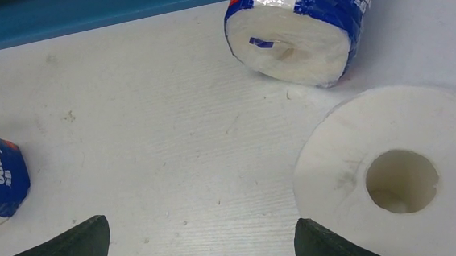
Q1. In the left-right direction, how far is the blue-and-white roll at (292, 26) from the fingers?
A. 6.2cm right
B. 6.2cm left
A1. A

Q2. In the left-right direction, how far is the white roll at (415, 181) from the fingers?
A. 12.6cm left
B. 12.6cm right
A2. B

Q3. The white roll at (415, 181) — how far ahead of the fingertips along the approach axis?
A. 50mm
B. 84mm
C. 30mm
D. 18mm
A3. A

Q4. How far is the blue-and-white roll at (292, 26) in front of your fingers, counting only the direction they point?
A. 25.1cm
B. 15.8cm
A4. B

